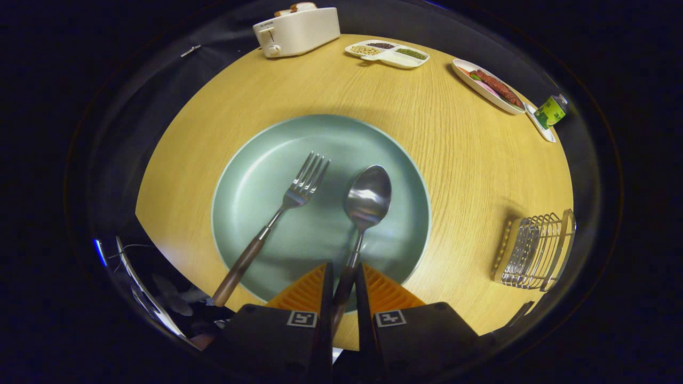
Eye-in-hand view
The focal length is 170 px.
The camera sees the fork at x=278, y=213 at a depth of 15.7 cm.
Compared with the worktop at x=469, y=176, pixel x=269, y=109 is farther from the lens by 3.2 cm.
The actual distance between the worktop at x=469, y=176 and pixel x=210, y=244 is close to 32.9 cm.
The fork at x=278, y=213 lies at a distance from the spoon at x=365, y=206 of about 8.2 cm.
